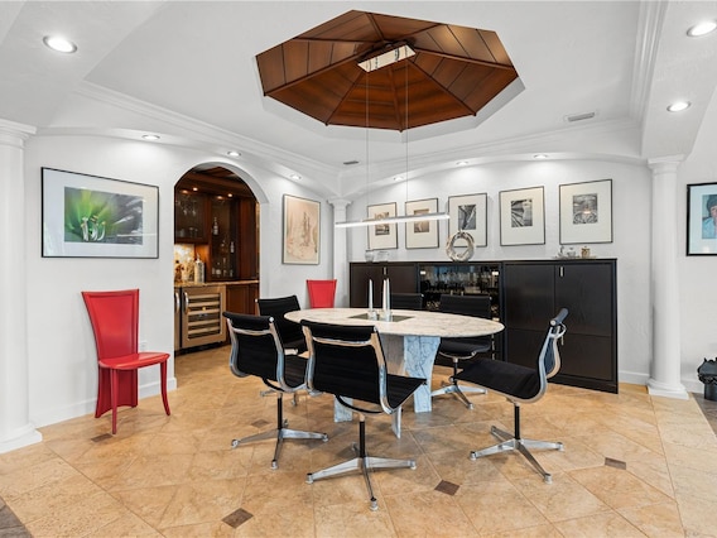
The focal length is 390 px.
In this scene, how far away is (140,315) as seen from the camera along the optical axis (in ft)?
12.9

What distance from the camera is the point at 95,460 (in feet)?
8.75

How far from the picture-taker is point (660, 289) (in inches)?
148

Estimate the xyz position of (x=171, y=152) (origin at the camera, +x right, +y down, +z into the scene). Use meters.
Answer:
(-1.96, -1.22, 4.15)

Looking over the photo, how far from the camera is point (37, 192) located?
326 centimetres

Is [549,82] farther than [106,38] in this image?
Yes

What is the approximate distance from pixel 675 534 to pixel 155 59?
13.8 feet

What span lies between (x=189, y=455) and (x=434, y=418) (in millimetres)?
1869

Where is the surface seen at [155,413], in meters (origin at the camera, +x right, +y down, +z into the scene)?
(-1.78, 1.28, 3.50)

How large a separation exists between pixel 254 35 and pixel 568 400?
396cm

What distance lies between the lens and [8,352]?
2904 millimetres

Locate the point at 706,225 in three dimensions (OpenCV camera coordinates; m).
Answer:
(3.47, -0.43, 3.72)

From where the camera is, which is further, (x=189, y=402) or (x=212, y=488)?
(x=189, y=402)

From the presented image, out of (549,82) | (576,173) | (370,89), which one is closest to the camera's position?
(549,82)

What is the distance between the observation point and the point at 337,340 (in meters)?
2.13

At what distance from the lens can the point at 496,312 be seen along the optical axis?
454 centimetres

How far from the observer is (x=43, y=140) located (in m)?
3.29

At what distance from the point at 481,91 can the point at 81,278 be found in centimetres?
399

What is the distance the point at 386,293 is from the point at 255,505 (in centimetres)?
187

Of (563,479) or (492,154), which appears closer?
(563,479)

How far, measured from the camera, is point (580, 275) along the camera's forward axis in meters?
3.94

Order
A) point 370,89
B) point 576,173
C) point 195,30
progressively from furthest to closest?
point 576,173, point 370,89, point 195,30

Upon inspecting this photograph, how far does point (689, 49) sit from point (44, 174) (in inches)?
179
